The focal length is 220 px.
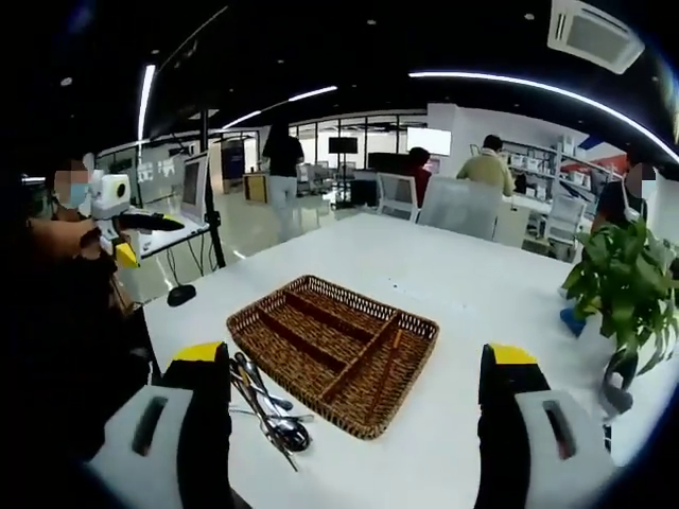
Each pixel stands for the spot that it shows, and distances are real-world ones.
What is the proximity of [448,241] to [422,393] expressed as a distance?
75.1 cm

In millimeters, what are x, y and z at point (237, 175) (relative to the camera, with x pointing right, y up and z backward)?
(-3329, 2125, -5694)

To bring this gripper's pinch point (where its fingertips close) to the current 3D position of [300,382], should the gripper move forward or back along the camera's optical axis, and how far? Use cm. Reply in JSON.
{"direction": "forward", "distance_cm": 19.8}

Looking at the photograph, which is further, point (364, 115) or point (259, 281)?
point (364, 115)

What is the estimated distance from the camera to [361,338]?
16.32 inches

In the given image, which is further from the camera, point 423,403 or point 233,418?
point 423,403

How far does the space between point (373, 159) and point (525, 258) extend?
4.685m

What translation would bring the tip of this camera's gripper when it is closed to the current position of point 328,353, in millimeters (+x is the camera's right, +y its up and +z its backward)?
(-50, -126, -224)

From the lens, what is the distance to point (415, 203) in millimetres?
2170

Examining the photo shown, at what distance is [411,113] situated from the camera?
190.95 inches

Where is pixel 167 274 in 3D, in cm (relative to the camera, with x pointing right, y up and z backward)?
(-225.5, -32.0, -204.3)

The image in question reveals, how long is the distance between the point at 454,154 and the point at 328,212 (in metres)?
3.137

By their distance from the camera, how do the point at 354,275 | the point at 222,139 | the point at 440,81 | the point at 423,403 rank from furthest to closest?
the point at 222,139 → the point at 440,81 → the point at 354,275 → the point at 423,403

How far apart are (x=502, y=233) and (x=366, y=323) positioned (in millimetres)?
2642

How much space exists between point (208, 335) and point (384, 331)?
0.389 metres

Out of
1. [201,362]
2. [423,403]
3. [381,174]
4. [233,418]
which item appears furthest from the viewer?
[381,174]

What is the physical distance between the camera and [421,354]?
0.383 m

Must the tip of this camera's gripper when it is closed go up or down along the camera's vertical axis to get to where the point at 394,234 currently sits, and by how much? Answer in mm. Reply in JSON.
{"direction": "up", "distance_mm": 115}

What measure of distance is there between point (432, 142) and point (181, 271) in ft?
12.056

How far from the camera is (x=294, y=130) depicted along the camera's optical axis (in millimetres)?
6002

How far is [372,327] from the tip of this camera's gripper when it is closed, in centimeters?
35.1

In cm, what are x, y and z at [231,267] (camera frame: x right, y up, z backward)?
(-41.0, -6.8, -69.0)

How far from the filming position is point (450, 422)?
24.8cm

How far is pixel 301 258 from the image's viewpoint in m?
0.773

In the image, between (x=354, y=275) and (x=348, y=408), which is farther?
(x=354, y=275)

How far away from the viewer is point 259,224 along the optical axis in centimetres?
371.8

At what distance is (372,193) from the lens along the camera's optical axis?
4740 mm
